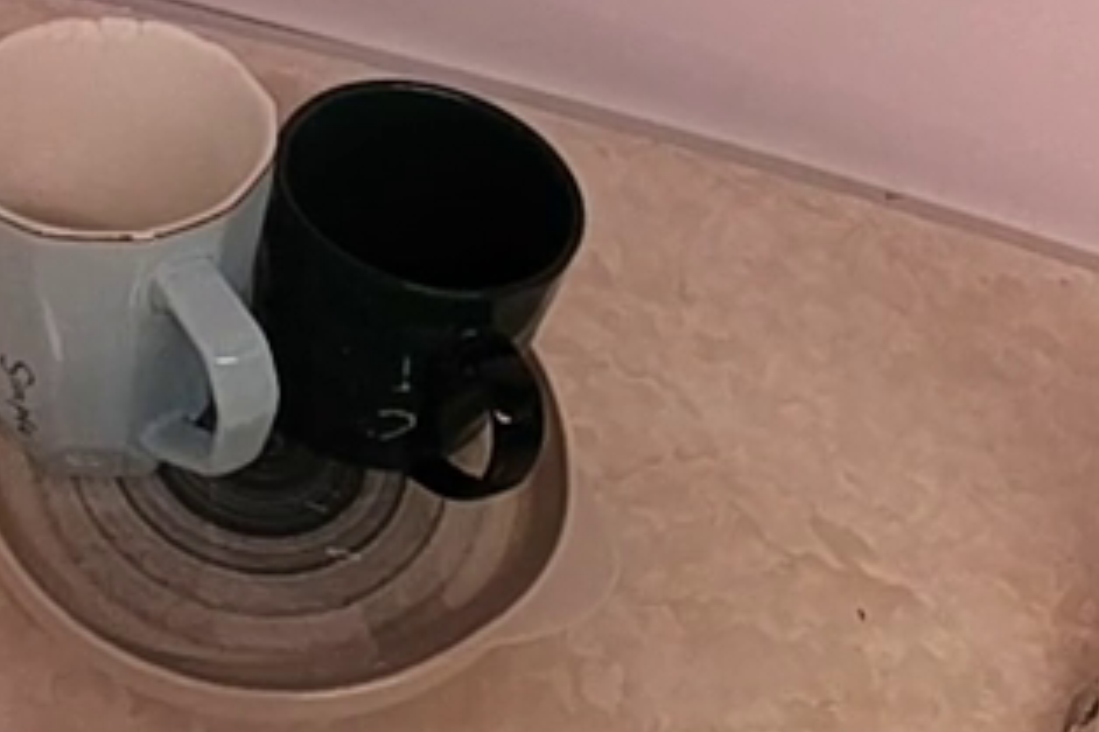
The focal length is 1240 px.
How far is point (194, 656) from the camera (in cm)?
30.5
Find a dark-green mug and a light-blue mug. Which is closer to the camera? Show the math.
Dark-green mug: at (428, 218), depth ≈ 37.3 cm
Light-blue mug: at (110, 148), depth ≈ 30.0 cm
Compare the depths: 30.0 < 37.3
Closer to the camera: light-blue mug
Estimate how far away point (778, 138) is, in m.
0.579
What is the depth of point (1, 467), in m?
0.313
